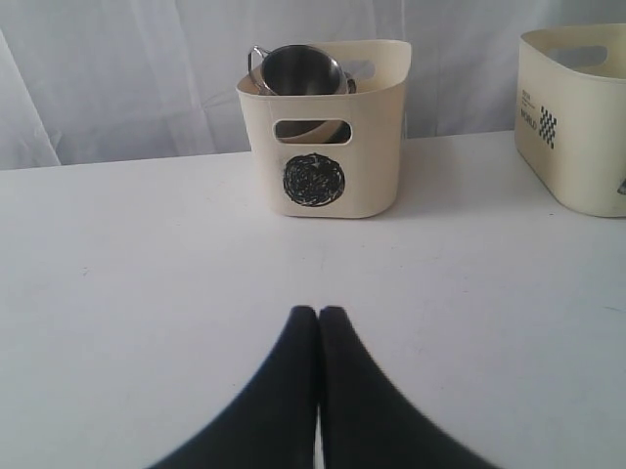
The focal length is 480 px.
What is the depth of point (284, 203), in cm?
52.9
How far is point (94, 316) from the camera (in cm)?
42.2
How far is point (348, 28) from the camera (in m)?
0.708
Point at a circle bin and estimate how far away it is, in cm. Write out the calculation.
Location: (346, 180)
Endpoints: (246, 128), (400, 128)
Size in the image = 400 − 246 = 154 px
True size ≈ 15.6 cm
Distance from the camera = focal length × true size / size in the image = 480 × 15.6 / 154 = 48.6 cm
